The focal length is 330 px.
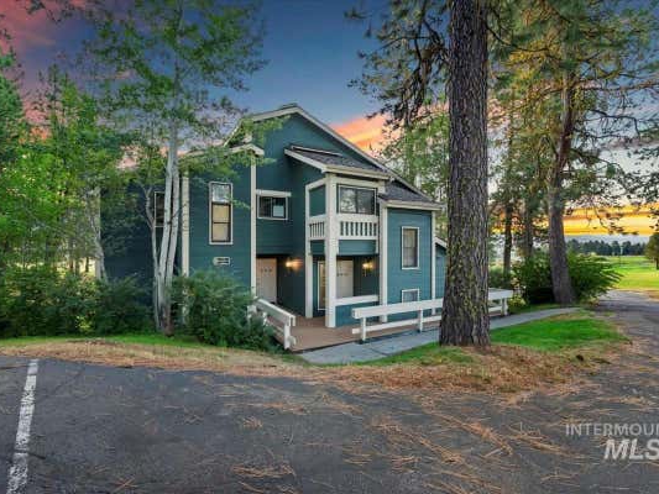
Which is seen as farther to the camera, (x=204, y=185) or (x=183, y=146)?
(x=204, y=185)

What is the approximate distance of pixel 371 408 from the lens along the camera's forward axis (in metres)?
3.37

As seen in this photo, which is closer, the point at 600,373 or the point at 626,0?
the point at 600,373

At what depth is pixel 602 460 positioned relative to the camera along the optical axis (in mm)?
2460

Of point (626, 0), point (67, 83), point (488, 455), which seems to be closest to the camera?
point (488, 455)

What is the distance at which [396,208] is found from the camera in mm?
13784

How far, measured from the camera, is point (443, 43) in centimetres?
648

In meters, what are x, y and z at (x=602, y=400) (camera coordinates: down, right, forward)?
(1.68, 2.99, 3.55)

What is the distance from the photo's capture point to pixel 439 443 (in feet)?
8.86

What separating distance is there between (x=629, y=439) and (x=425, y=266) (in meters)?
12.2

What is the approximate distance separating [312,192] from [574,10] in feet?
30.3

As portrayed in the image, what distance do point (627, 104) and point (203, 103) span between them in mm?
14555

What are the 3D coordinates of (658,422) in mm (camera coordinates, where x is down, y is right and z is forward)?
(1654, 3091, 3042)

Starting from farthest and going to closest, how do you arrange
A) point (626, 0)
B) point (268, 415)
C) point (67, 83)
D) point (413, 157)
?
point (413, 157) → point (67, 83) → point (626, 0) → point (268, 415)

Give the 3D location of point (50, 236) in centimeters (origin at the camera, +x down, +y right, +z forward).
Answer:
(-39, -1021, 1242)

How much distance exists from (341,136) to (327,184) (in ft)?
15.3

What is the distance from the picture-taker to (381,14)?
6.60 metres

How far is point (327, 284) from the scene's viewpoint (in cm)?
1231

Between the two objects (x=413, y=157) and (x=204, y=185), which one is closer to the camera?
(x=204, y=185)

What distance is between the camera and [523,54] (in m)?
9.34

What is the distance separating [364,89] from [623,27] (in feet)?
27.0

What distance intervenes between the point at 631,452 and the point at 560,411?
2.36ft

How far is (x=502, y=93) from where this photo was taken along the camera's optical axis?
1218cm
